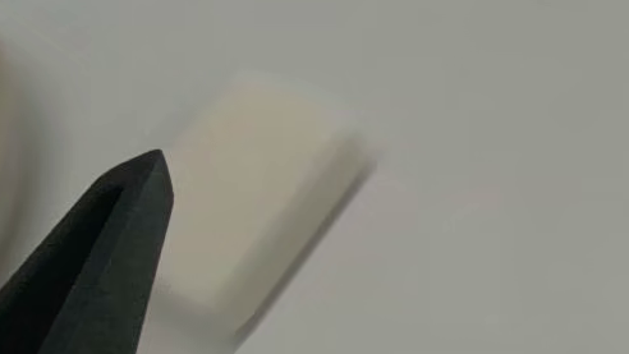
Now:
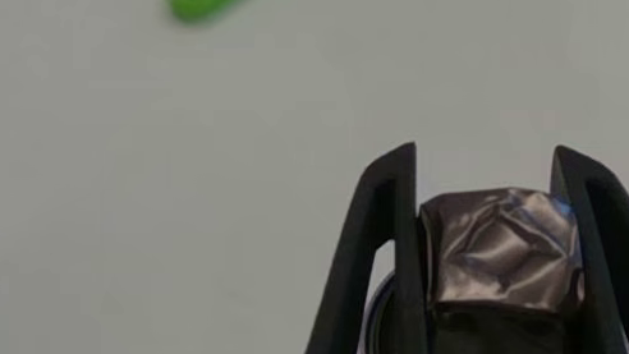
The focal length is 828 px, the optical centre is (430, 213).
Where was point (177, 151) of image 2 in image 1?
out of view
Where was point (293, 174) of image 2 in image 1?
out of view
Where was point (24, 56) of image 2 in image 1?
out of view
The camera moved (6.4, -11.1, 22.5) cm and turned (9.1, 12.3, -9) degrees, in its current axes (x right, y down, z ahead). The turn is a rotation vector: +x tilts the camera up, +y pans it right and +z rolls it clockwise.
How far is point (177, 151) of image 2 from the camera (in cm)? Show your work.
In image 1: out of view, so can't triangulate
Depth ≈ 19.4 cm
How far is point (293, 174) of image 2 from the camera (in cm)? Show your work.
In image 1: out of view, so can't triangulate
Depth ≈ 19.1 cm
